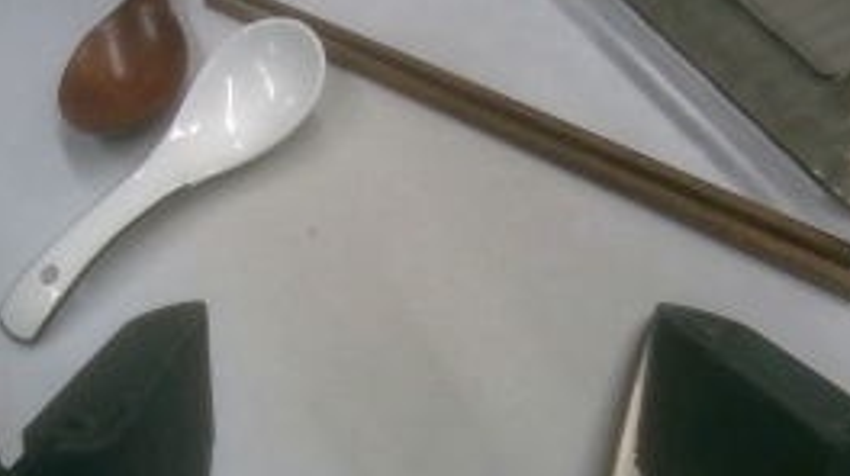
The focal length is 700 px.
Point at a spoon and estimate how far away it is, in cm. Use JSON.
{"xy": [255, 85], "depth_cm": 23.3}
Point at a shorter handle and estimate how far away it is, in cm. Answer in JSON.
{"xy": [40, 291], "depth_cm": 20.3}
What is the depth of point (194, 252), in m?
0.221
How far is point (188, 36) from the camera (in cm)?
26.3
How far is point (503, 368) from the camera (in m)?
0.205
